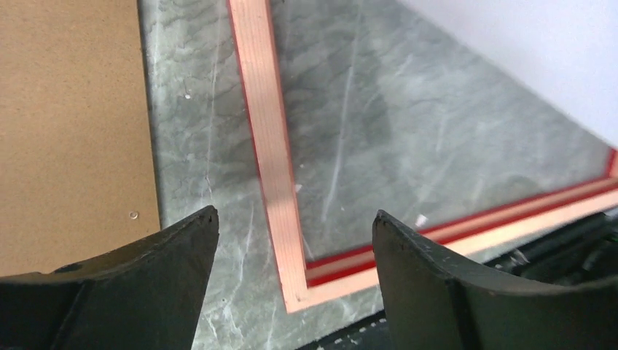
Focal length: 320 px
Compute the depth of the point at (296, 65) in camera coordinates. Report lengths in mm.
The camera is 174 millimeters from the point at (296, 65).
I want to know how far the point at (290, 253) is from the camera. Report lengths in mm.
It's roughly 192 millimeters from the lens.
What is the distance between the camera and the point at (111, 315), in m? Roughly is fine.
Estimated at 0.07 meters.
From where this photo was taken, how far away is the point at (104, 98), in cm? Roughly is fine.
That's 15 centimeters.
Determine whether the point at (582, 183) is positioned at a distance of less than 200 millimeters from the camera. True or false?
false
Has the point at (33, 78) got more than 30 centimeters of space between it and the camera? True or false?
false
